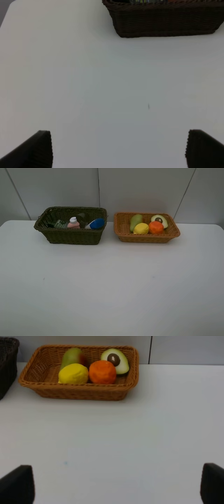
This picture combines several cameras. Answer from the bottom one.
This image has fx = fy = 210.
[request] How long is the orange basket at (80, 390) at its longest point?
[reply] 29.6 centimeters
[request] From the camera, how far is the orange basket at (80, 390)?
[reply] 50.3 centimeters
